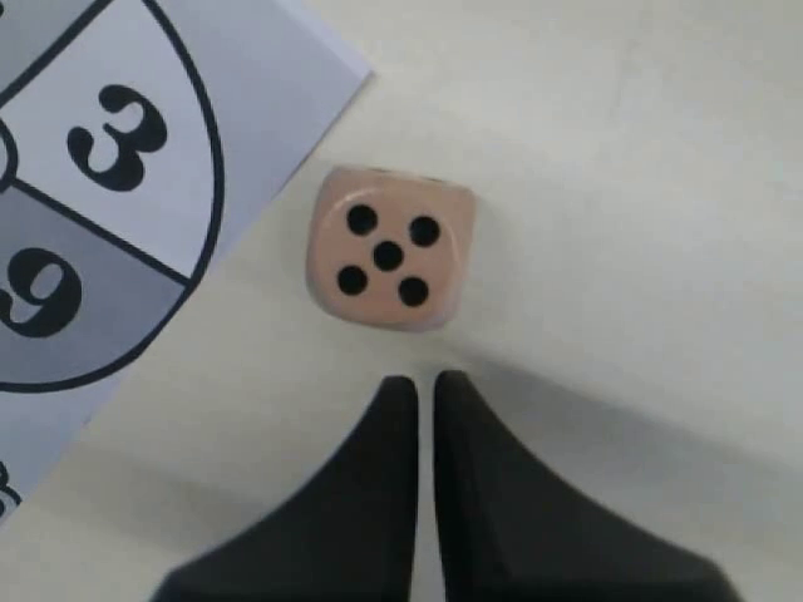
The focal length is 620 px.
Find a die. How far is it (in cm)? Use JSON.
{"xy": [392, 232], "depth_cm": 11.1}
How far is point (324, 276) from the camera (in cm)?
11.3
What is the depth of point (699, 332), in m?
0.139
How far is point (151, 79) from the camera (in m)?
0.136
